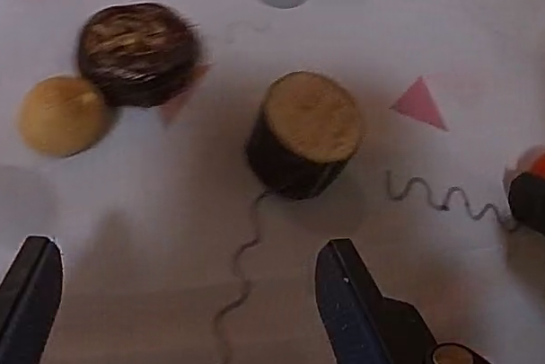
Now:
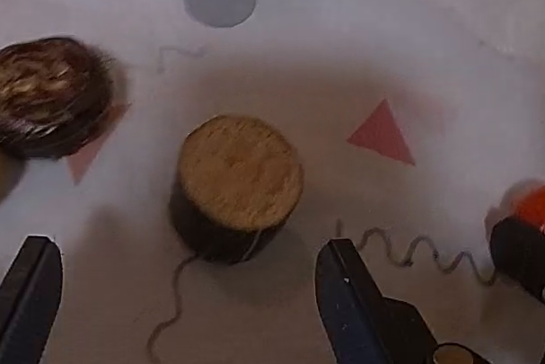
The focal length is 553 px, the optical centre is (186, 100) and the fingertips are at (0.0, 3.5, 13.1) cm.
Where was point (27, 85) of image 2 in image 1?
[129, 40]
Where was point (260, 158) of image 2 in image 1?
[329, 107]
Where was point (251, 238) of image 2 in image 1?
[322, 172]
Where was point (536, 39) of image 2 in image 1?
out of view
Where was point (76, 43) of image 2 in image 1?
[166, 9]
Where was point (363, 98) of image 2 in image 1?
[404, 73]
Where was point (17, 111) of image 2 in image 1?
[119, 61]
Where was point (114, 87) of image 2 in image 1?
[199, 49]
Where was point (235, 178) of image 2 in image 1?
[310, 121]
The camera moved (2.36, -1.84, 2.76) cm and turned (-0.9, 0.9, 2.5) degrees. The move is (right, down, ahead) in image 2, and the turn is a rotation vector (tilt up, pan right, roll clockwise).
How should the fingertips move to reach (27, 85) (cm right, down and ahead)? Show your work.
Match in image 1: (129, 40)
Lens distortion: small
Without the rotation = (129, 40) rotated by (0.9, -0.9, -2.5) degrees = (117, 34)
Parallax in x = 117 − 27 = 90 px
Pixels from centre = 117 − 186 = -69 px
Depth = (focal length × move right − pixels from centre × move ahead) ÷ parallax = (553 × 2.36 − (-69) × 2.76) ÷ 90 = (1305.08 − (-190.44)) ÷ 90 = 1495.52 ÷ 90 = 16.6 cm
Right of the camera ≈ -5.0 cm
Down from the camera ≈ -0.5 cm
Offset = (right, down, depth) − fingertips = (-5.0, -0.5, 16.6) − (0.0, 3.5, 13.1) = (-5.0, -4.0, 3.5) cm
Between the fingers? no
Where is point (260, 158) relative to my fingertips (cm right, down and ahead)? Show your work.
Match in image 1: (329, 107)
Lens distortion: small
Without the rotation = (329, 107) rotated by (0.9, -0.9, -2.5) degrees = (320, 92)
Parallax in y = 92 − 158 = -66 px
Pixels from centre = 92 − 100 = -8 px
Depth = (focal length × move down − pixels from centre × move ahead) ÷ parallax = (553 × (-1.84) − (-8) × 2.76) ÷ (-66) = (-1017.52 − (-22.08)) ÷ (-66) = -995.44 ÷ (-66) = 15.1 cm
Right of the camera = (x − centre x) × depth ÷ focal length = (260 − 186) × 15.1 ÷ 553 = 2.0 cm
Down from the camera = (y − centre y) × depth ÷ focal length = (158 − 100) × 15.1 ÷ 553 = 1.6 cm
Offset = (right, down, depth) − fingertips = (2.0, 1.6, 15.1) − (0.0, 3.5, 13.1) = (2.0, -1.9, 2.0) cm
Between the fingers? no
